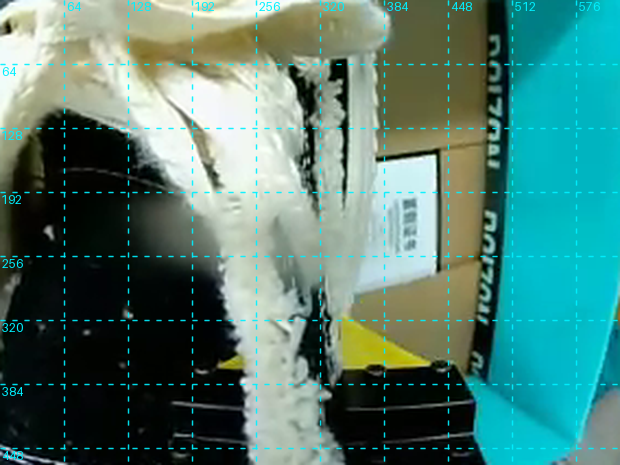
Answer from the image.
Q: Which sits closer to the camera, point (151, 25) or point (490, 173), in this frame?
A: point (151, 25)
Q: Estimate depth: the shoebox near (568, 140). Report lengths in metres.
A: It's 0.296 meters away.
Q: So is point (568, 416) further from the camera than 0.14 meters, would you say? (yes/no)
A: yes
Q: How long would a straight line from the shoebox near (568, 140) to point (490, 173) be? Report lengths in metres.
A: 0.092 meters or so.
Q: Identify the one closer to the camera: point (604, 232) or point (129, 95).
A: Point (129, 95) sits closer.
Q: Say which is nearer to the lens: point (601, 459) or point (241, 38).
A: Should be point (241, 38).
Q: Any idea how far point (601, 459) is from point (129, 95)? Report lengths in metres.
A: About 3.020 meters.
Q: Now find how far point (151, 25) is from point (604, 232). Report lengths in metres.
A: Just about 0.319 meters.
